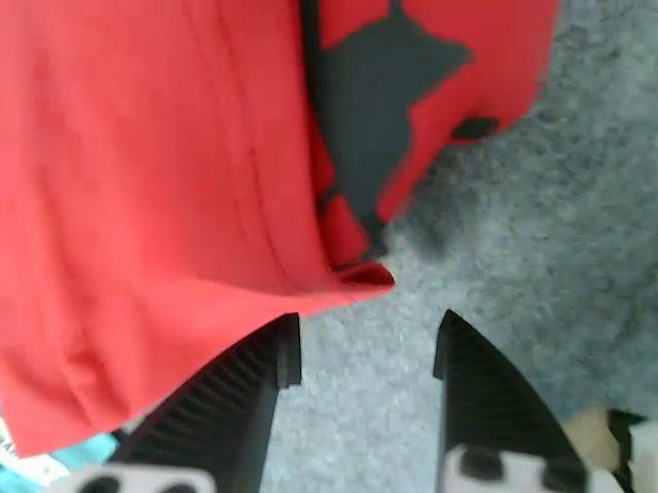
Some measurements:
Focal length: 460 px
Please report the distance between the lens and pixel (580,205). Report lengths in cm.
Estimated at 13.6 cm.
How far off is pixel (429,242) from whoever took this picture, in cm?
Somewhere near 14.2 cm.
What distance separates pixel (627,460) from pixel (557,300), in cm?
~6.5 cm
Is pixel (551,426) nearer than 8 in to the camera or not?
Yes
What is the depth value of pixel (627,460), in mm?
I'd estimate 157 mm.
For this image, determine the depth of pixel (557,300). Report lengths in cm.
Around 14.5 cm.
